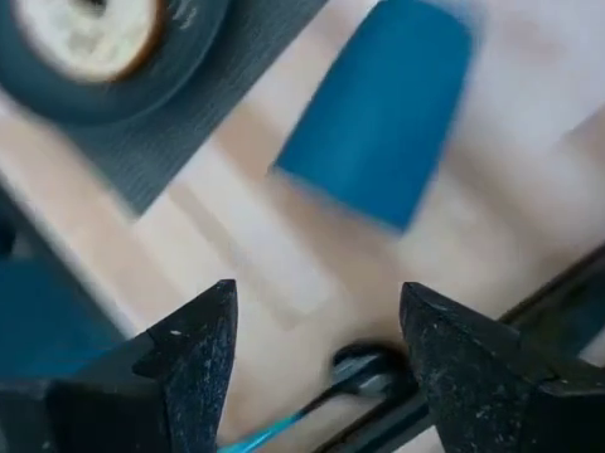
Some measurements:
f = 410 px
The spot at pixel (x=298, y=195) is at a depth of 253 millimetres.
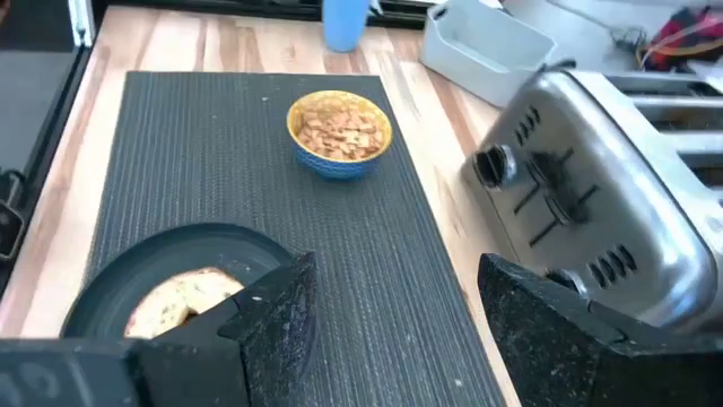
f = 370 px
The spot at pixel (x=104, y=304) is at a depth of 298 millimetres.
